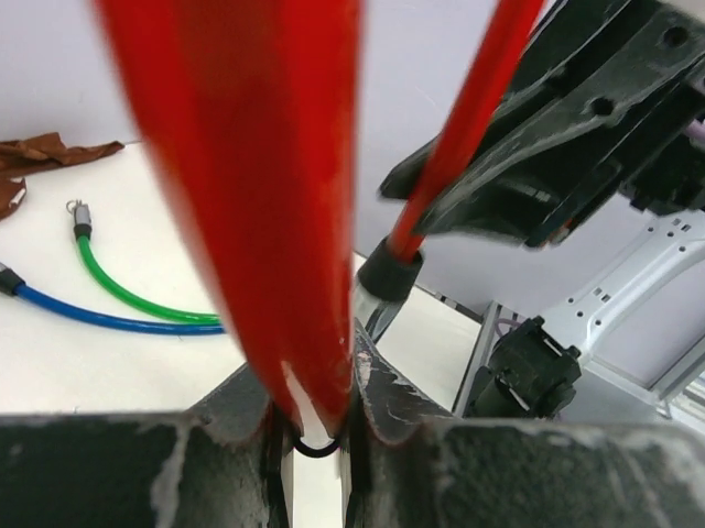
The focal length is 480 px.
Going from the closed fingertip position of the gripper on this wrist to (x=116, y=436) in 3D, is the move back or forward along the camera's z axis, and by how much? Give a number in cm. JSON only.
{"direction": "back", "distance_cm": 11.6}

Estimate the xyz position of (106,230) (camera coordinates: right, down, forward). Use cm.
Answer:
(-33.5, -4.6, 62.7)

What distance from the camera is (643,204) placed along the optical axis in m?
0.30

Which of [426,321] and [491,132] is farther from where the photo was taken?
[426,321]

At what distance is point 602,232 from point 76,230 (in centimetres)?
75.3

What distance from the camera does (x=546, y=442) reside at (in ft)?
0.11

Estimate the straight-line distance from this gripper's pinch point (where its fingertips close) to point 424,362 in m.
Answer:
0.53

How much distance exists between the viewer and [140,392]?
45.0cm

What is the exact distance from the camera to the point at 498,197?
0.626ft

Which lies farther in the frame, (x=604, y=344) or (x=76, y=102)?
(x=604, y=344)

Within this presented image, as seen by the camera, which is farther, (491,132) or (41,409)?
(41,409)

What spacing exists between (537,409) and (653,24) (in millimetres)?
426

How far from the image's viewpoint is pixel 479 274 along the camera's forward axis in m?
0.85

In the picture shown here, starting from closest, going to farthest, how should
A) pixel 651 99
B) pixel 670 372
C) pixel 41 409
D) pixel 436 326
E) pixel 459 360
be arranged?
pixel 651 99 → pixel 41 409 → pixel 459 360 → pixel 436 326 → pixel 670 372

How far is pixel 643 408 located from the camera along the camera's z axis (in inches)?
29.62

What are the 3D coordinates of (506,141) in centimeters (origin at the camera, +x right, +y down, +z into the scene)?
(5.4, -4.4, 17.3)

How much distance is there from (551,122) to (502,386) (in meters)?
0.43

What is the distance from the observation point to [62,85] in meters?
0.71

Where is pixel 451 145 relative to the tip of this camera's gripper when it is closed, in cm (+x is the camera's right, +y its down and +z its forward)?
(4.2, -5.8, 0.8)

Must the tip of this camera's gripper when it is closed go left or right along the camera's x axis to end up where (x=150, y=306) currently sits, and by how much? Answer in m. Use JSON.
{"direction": "left", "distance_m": 0.223}

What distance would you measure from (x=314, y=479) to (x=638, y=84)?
407 millimetres

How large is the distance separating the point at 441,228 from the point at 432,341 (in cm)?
54.2

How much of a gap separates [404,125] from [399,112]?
0.02m

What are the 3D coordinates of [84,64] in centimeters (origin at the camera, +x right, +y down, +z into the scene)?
(-42.4, -31.6, 72.6)

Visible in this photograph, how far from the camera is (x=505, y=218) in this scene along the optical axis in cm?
20.2

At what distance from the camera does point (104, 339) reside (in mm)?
484

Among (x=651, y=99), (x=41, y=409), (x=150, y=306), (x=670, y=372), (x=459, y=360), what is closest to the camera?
(x=651, y=99)
